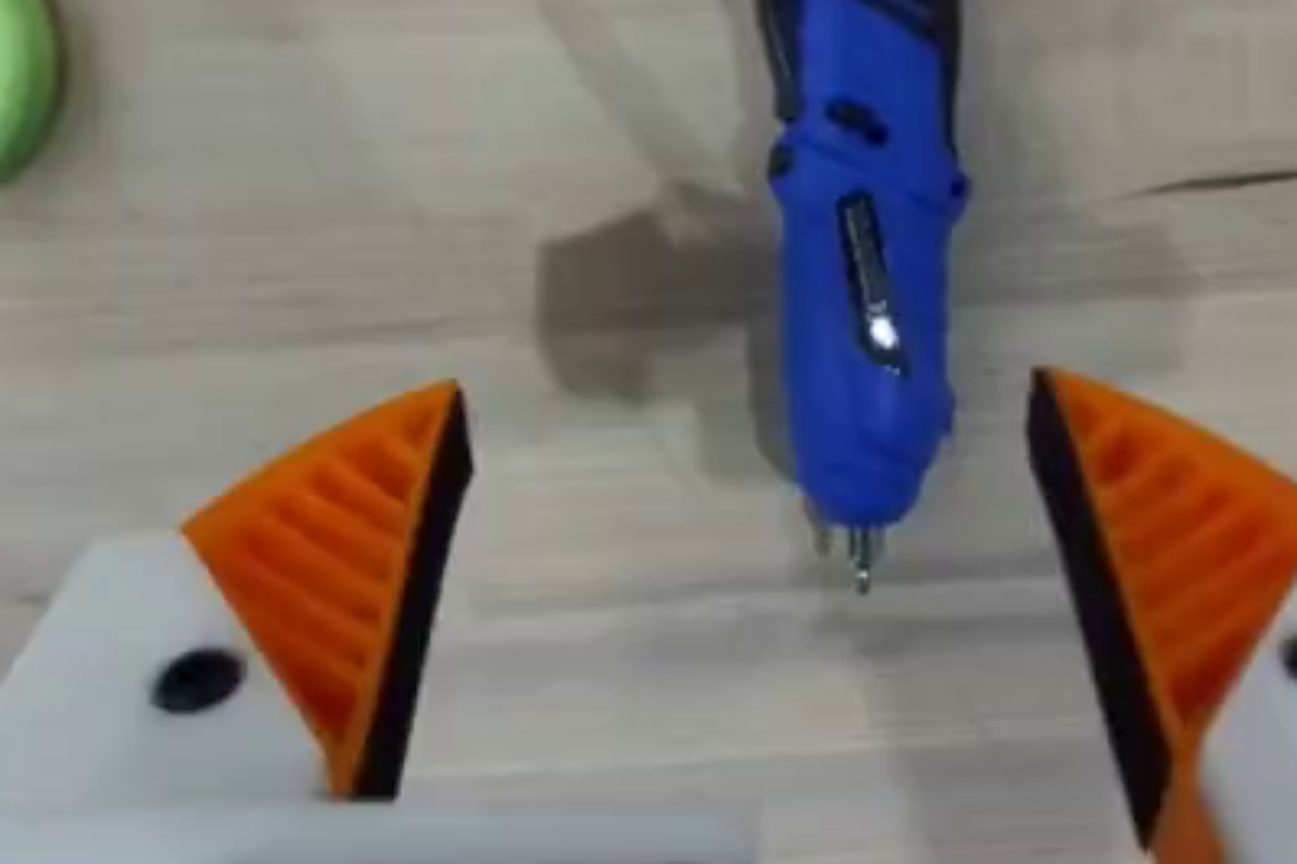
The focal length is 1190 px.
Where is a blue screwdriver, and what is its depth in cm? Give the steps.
Location: (865, 8)
Edges: (773, 185), (962, 179)
Size in the image = sqrt((962 - 773)^2 + (185 - 179)^2) = 189 px
Actual size ≈ 5.1 cm
Distance = focal length * actual size / size in the image = 1190 * 5.1 / 189 = 32.1 cm
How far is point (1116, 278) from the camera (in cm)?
36.2
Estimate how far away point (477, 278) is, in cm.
35.5
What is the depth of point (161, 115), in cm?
34.2
